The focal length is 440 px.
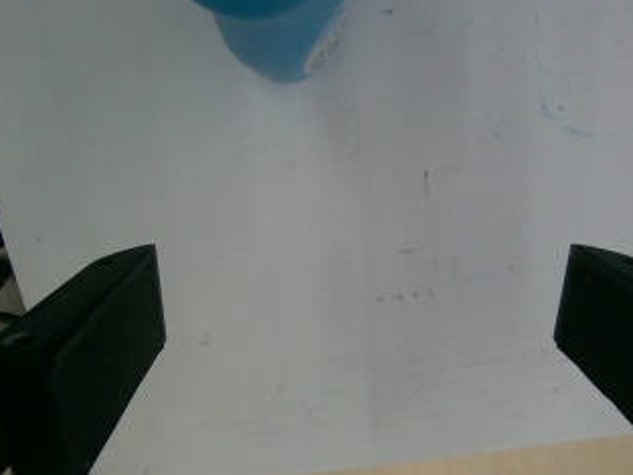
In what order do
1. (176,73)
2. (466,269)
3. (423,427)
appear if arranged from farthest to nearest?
1. (423,427)
2. (466,269)
3. (176,73)

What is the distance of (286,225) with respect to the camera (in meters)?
0.24

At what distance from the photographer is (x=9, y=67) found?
0.22m

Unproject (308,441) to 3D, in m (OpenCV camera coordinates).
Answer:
(-0.005, 0.129, 0.277)

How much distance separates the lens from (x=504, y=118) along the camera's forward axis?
0.23 metres

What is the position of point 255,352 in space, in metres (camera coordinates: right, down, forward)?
(-0.036, 0.069, 0.262)

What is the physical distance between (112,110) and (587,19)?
24.8 cm

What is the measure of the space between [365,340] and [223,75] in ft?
0.55

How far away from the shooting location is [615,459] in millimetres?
284

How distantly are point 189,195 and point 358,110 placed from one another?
0.333 ft

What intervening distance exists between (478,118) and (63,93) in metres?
0.22

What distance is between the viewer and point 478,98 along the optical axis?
0.23 metres

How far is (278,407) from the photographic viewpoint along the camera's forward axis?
271 mm

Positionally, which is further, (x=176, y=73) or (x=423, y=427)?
(x=423, y=427)

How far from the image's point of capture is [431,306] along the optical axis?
25.6 centimetres

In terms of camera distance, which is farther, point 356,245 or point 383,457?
point 383,457

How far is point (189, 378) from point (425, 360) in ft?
0.47

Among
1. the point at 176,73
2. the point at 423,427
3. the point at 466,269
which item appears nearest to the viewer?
the point at 176,73

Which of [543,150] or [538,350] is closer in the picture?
[543,150]

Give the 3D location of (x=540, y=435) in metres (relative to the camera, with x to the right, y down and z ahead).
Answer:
(0.143, 0.127, 0.278)

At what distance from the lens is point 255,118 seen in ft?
0.76

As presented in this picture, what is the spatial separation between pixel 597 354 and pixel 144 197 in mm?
218

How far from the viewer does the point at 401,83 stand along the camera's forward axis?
0.23 m
